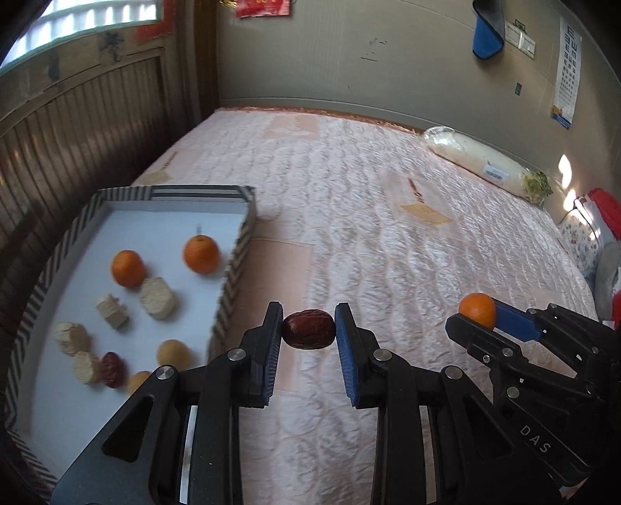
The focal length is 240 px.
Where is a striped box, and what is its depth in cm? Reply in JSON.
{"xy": [236, 248], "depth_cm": 17.6}
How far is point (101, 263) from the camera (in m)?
0.189
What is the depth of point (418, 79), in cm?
53.3
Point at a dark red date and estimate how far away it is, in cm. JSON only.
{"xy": [308, 328], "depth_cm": 11.0}
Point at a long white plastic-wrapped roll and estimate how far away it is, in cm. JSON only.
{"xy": [481, 163], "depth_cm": 35.2}
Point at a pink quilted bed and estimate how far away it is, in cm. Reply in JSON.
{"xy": [388, 241], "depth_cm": 24.1}
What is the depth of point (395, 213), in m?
0.271
